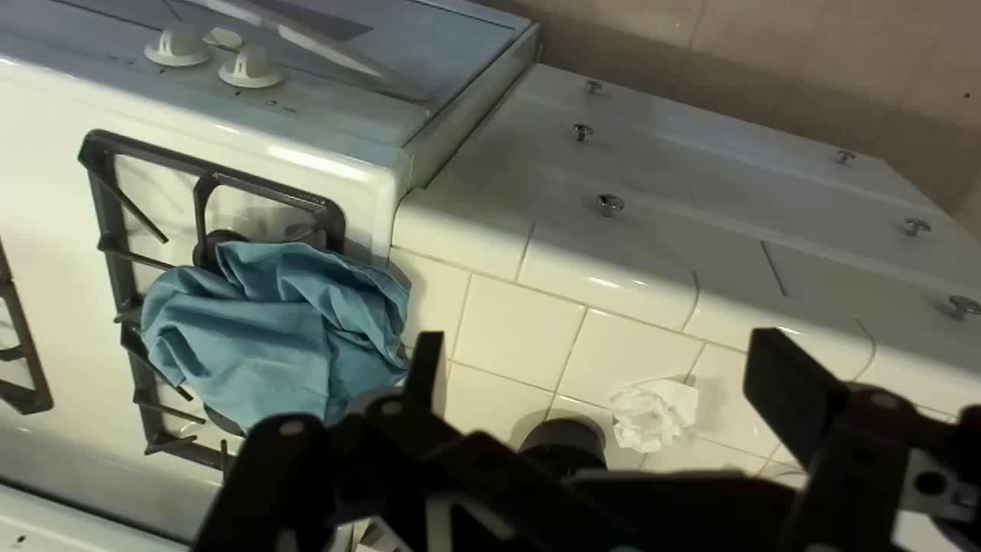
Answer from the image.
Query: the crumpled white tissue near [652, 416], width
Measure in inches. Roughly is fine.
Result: approximately 3 in
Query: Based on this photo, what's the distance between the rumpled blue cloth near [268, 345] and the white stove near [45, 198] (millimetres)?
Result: approximately 292 mm
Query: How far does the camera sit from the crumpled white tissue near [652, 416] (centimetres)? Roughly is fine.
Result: approximately 57 cm
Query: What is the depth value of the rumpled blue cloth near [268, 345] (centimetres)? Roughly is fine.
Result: approximately 51 cm
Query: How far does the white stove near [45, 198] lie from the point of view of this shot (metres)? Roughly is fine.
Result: approximately 0.57 m
